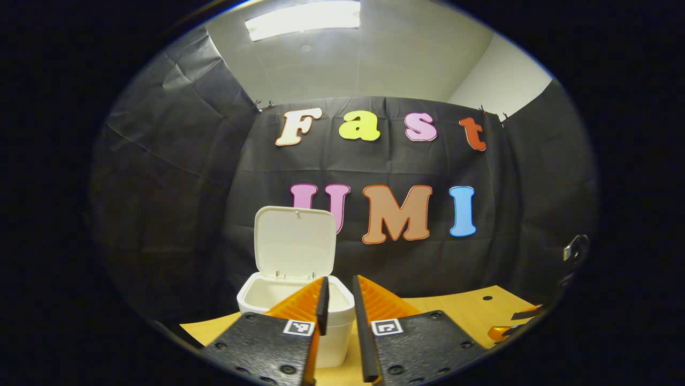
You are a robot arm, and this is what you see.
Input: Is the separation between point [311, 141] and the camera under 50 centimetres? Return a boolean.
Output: false
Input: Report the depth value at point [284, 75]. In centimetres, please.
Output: 143.7 centimetres from the camera.
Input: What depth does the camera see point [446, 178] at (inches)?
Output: Roughly 27.6 inches.
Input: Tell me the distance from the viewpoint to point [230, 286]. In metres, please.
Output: Roughly 0.734 metres from the viewpoint.
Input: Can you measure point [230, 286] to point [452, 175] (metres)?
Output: roughly 1.440 metres
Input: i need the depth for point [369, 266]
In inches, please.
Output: Approximately 27.6 inches.
